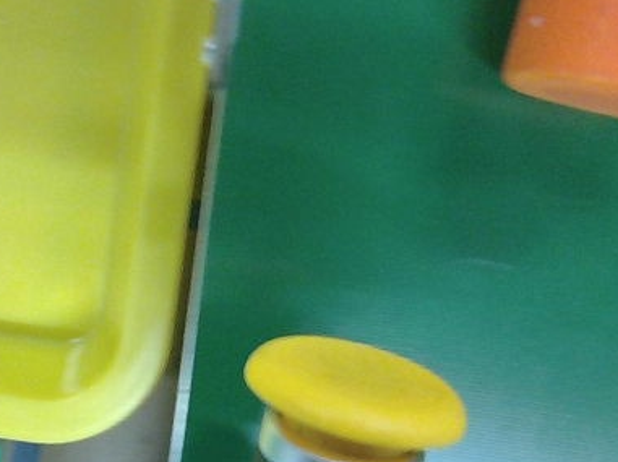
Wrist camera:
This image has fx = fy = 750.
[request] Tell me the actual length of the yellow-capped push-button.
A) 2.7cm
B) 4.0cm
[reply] B
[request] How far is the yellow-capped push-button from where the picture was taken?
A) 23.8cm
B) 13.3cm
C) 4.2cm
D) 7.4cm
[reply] B
